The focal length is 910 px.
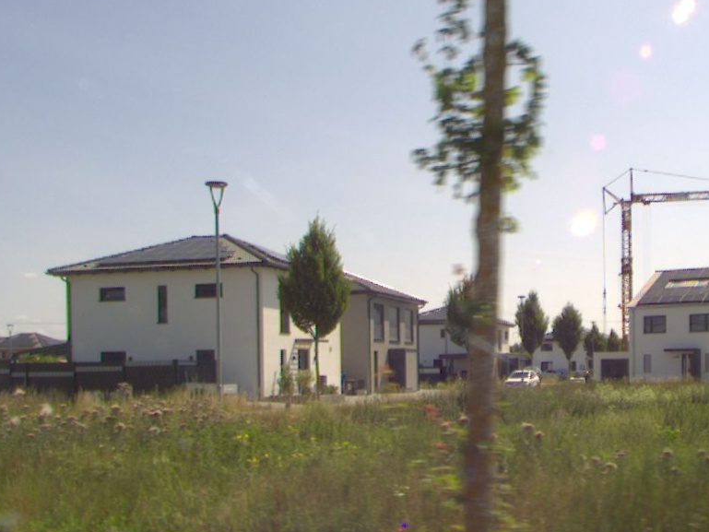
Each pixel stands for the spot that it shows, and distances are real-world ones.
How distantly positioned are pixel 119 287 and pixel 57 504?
38.3 m

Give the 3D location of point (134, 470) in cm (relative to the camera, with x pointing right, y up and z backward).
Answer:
(-203, -184, -857)

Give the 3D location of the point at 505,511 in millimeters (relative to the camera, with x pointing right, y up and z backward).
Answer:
(1045, -1620, -6051)

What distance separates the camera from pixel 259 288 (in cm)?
4283

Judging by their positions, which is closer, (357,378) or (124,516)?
(124,516)

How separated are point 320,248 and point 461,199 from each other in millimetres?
25405

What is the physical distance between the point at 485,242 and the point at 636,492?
151 inches

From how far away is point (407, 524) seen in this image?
6.33 m

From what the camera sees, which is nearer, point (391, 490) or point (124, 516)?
point (391, 490)

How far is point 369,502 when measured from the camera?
262 inches

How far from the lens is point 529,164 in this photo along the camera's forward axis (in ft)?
8.67

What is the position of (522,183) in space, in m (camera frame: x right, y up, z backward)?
(0.51, 0.24, -2.75)

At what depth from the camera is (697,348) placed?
6484 centimetres

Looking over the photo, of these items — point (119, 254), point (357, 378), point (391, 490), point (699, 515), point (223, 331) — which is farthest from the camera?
point (357, 378)

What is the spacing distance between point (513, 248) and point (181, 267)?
42.2 metres

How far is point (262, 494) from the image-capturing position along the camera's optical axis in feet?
23.6

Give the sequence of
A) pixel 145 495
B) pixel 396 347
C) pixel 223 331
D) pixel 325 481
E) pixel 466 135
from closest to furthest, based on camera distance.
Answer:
pixel 466 135, pixel 325 481, pixel 145 495, pixel 223 331, pixel 396 347

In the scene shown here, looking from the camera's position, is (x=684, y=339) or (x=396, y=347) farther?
(x=684, y=339)

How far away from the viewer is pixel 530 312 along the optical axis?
57.7 metres

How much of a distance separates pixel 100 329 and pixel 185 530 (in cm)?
4010

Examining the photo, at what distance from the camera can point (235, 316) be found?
43.2m

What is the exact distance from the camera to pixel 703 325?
65.3m

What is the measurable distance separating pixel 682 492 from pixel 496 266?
3.60m
